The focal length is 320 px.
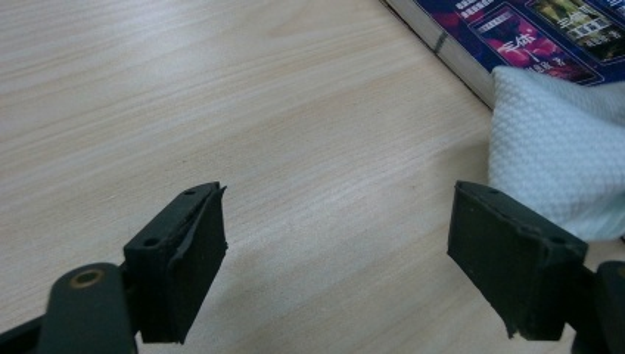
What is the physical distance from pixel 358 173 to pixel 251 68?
8.0 centimetres

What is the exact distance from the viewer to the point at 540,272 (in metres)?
0.06

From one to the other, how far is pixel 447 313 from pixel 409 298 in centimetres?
1.5

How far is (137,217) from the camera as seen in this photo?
0.413 ft

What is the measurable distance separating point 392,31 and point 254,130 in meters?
0.11

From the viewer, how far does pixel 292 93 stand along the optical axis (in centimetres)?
16.1

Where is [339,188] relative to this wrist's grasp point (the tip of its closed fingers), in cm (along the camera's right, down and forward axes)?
(0.2, -0.3, 2.4)

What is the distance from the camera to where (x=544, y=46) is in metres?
0.17

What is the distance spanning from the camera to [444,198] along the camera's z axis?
0.14 meters

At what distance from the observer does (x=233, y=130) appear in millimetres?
148

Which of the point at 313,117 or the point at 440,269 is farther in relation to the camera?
the point at 313,117

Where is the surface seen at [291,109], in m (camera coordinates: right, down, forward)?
(-0.010, -0.033, 0.156)

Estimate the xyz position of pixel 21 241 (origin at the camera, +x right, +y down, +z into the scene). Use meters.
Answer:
(-0.108, 0.024, 0.118)

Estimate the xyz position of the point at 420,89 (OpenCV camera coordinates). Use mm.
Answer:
(57, -46, 168)

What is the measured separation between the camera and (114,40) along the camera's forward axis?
170 mm

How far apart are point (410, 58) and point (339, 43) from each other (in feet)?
0.13

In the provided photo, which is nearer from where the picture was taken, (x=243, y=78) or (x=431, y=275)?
(x=431, y=275)

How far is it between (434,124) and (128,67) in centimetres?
15.7

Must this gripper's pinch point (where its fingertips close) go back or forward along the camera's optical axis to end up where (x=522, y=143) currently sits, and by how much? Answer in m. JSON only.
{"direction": "back", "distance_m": 0.021}

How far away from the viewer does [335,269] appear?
12.2cm

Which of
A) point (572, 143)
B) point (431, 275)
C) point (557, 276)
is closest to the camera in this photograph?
point (557, 276)

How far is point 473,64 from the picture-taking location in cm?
16.2

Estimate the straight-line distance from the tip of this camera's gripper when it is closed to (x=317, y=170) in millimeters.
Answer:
31

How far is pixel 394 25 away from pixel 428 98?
57mm

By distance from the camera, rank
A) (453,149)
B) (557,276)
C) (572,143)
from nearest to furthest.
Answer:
1. (557,276)
2. (572,143)
3. (453,149)

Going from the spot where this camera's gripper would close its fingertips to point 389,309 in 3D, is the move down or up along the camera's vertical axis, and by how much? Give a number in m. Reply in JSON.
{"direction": "down", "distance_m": 0.040}

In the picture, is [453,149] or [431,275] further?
[453,149]
